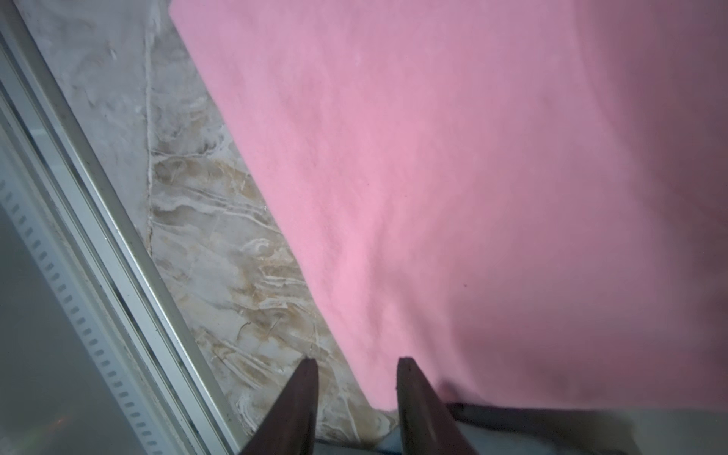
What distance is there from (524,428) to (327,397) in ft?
0.38

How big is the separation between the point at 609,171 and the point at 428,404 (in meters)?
0.10

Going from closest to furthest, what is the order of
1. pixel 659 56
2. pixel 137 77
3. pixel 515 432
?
1. pixel 659 56
2. pixel 515 432
3. pixel 137 77

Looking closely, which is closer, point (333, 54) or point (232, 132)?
point (333, 54)

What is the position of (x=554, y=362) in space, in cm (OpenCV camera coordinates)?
(8.1, 5.2, 10.5)

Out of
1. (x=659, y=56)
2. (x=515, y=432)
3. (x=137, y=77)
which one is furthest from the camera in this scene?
(x=137, y=77)

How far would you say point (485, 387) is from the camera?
11.8 cm

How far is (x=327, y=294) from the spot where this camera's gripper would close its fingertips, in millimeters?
49

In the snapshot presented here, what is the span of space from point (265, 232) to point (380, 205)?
0.08 m

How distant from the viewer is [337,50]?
0.357ft

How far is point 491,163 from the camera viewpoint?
9.9 centimetres

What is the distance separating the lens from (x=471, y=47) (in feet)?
0.31

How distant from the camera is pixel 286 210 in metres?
0.13

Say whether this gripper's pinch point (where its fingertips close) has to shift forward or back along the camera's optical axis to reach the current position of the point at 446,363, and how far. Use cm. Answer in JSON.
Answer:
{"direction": "forward", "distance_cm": 2.9}

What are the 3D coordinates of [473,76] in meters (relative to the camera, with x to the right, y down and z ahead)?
(0.043, -0.053, 0.096)

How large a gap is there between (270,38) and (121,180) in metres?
0.16

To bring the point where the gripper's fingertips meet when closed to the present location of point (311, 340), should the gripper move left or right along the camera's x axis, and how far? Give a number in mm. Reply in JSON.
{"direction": "left", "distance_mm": 32}

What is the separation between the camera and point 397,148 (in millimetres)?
109

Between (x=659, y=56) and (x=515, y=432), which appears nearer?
(x=659, y=56)

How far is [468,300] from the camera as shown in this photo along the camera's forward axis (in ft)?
0.37

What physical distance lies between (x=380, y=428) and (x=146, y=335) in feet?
0.69

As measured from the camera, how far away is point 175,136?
16.4 centimetres

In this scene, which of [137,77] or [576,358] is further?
[137,77]

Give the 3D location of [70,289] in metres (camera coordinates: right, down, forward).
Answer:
(-0.268, 0.055, 0.236)

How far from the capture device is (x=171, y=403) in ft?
0.76

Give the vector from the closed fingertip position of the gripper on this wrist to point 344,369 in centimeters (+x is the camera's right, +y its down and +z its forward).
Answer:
(-1.0, 3.6, 7.1)

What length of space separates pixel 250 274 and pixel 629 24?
0.20 m
